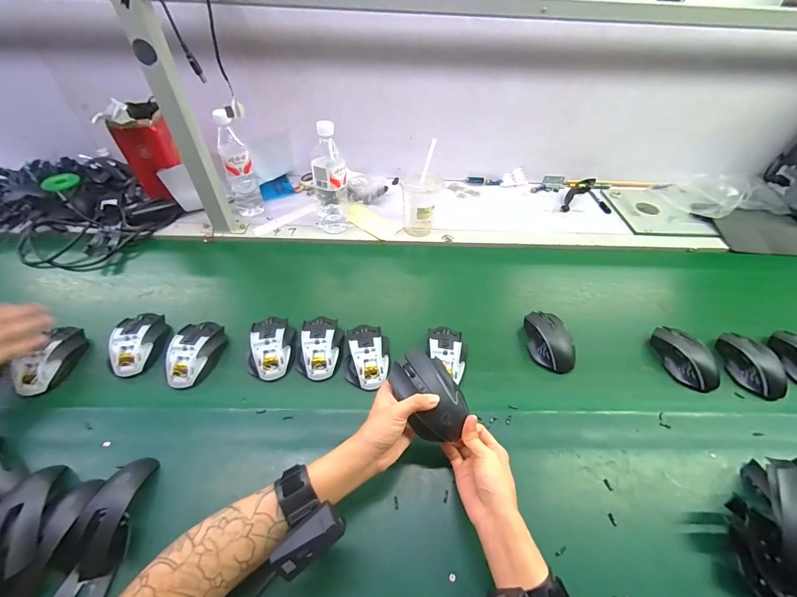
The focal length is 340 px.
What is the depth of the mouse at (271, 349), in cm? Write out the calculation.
Edge pixels: (271, 317), (271, 381)
True span ≈ 10.7 cm
Span in pixels = 381 - 317 = 64 px
Distance = focal length × true span / span in pixels = 340 × 10.7 / 64 = 56.8 cm
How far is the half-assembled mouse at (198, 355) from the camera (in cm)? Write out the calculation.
Edge pixels: (211, 321), (172, 388)
True span ≈ 12.5 cm
Span in pixels = √((211 - 172)² + (388 - 321)²) = 78 px
Distance = focal length × true span / span in pixels = 340 × 12.5 / 78 = 54.5 cm
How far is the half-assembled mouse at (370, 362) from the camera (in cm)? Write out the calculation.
Edge pixels: (367, 324), (367, 390)
True span ≈ 10.8 cm
Span in pixels = 390 - 324 = 66 px
Distance = focal length × true span / span in pixels = 340 × 10.8 / 66 = 55.6 cm
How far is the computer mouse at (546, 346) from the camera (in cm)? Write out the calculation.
Edge pixels: (549, 313), (549, 370)
True span ≈ 9.9 cm
Span in pixels = 370 - 313 = 57 px
Distance = focal length × true span / span in pixels = 340 × 9.9 / 57 = 59.1 cm
